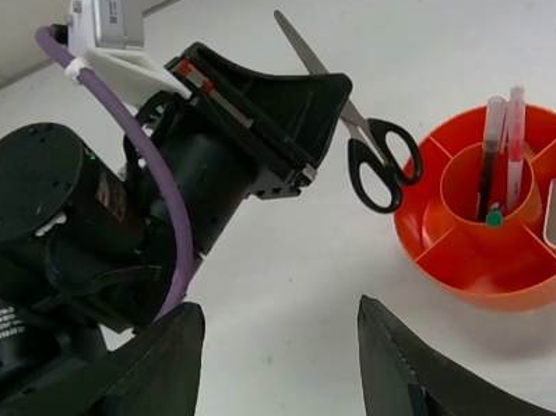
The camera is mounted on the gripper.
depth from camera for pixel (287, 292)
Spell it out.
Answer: Twenty-two inches
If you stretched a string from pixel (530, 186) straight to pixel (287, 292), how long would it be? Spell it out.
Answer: Eleven inches
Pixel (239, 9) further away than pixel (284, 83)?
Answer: Yes
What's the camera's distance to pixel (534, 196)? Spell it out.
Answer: Fourteen inches
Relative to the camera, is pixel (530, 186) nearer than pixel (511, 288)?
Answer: Yes
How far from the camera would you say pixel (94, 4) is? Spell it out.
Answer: Ten inches
